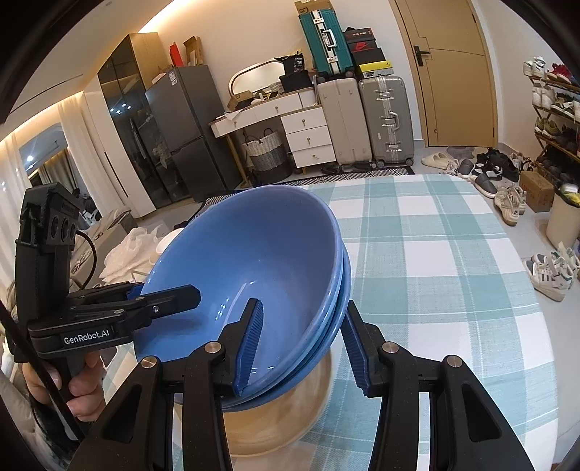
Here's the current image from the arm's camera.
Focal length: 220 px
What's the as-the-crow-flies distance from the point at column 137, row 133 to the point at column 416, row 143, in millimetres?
The distance of the point at column 137, row 133 from the point at column 416, row 143 is about 3091 mm.
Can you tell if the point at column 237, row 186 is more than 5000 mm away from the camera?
No.
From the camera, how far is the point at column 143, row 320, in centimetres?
Relative to the camera, the point at column 143, row 320 sits at a depth of 11.7 cm.
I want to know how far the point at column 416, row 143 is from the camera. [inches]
In this image, the depth of the point at column 416, row 143 is roughly 71.4 in.
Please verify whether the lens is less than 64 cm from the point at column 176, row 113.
No.
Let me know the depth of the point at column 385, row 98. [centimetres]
The point at column 385, row 98 appears at a camera distance of 123.0 cm.
